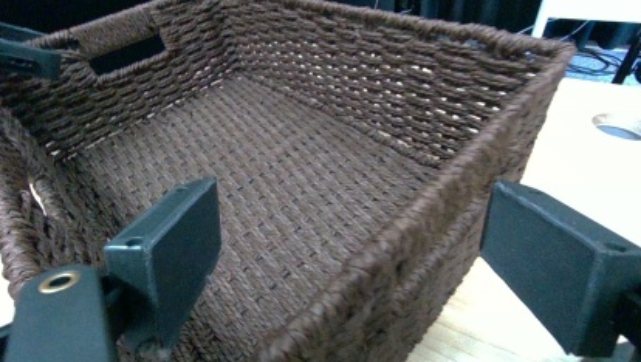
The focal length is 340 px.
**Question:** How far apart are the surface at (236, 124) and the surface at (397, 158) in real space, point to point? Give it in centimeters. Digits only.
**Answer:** 18.0

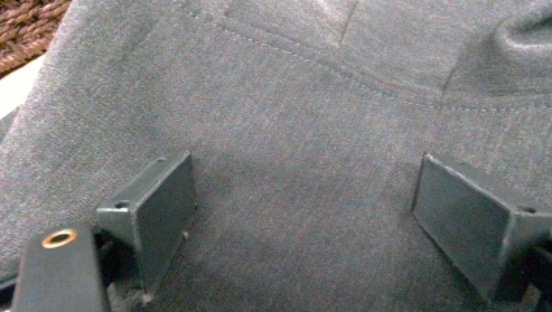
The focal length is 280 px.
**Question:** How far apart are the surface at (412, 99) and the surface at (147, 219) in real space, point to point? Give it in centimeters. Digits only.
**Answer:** 10.4

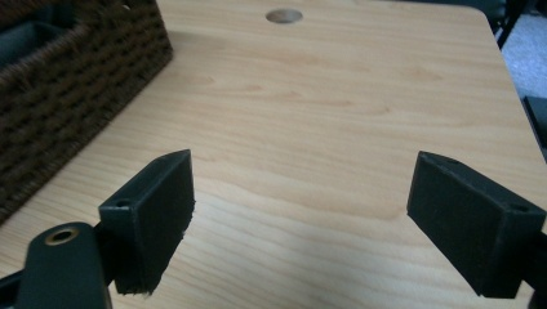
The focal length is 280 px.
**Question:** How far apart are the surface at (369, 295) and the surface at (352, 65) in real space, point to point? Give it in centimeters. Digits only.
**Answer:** 22.2

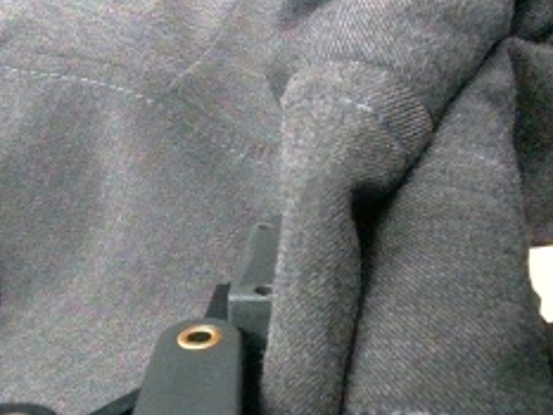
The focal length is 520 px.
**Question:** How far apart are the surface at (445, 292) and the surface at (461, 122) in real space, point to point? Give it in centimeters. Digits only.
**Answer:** 2.6

